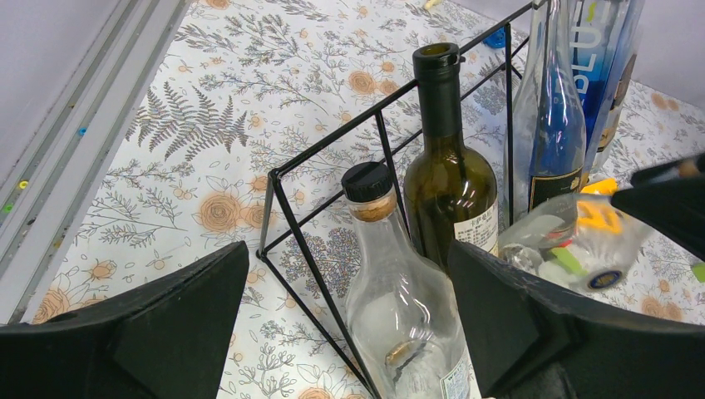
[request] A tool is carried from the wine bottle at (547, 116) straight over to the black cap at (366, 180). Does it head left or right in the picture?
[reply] Left
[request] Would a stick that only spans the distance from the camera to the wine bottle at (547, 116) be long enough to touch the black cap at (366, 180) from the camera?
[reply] Yes
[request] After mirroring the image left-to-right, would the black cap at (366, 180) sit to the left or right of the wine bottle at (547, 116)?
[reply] Right
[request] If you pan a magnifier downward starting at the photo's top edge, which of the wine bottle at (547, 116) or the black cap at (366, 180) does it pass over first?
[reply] The wine bottle
